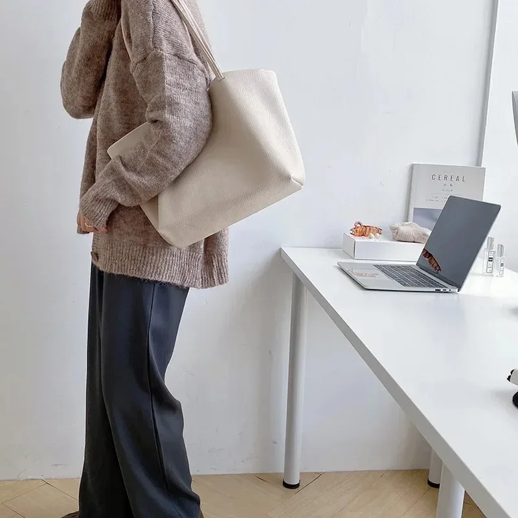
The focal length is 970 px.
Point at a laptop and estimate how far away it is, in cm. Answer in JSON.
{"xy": [435, 253], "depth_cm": 231.3}
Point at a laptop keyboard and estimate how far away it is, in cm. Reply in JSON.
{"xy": [408, 276], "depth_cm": 226.7}
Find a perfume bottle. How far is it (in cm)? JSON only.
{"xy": [489, 257], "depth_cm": 241.8}
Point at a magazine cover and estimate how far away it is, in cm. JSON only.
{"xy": [441, 189], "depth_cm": 267.0}
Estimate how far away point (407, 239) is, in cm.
255.1
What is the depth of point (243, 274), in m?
2.67
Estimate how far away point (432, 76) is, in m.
2.65
